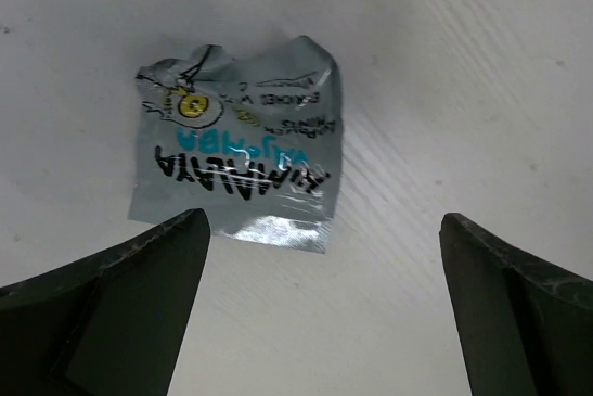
1. How far should the jaws open to grab the bagged silvery packet seen at (239, 142)? Reply in plain English.
To grasp the bagged silvery packet seen at (239, 142), the gripper must open about 8.5 centimetres.
2. Find the depth of the bagged silvery packet seen at (239, 142). Reply in plain English.
The distance from the camera to the bagged silvery packet seen at (239, 142) is 17.5 centimetres.
